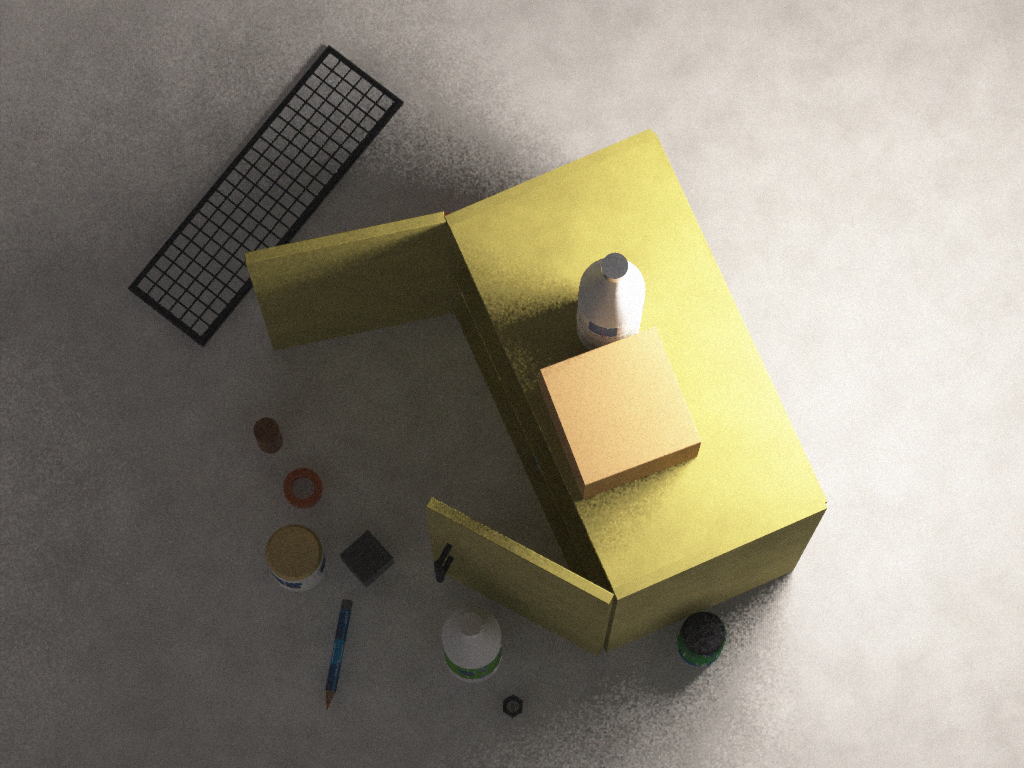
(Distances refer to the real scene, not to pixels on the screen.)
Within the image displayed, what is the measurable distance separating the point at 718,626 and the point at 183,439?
0.764 metres

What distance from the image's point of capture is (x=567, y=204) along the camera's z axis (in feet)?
13.619

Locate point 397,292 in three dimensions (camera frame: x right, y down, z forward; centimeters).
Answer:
(-14.8, -11.8, 445.0)

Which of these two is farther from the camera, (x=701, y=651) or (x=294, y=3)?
(x=294, y=3)

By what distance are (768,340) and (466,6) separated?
24.50 inches

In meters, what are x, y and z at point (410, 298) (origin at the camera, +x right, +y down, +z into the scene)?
(-0.133, -0.112, 4.498)

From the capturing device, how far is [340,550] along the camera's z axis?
15.006ft

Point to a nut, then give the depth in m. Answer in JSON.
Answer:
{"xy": [512, 699], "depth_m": 4.521}

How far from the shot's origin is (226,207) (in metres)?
4.651

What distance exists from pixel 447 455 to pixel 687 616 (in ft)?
1.266

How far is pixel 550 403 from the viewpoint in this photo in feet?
13.236

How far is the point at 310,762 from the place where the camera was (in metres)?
4.517

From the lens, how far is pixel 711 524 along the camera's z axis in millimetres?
4072

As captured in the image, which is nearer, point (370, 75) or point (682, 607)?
point (682, 607)

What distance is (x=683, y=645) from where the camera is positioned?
444.9 centimetres

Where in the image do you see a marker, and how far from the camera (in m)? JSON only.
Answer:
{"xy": [338, 650], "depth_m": 4.532}

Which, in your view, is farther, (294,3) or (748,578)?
(294,3)

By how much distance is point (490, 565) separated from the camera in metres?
4.259

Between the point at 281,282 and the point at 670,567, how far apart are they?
619 mm
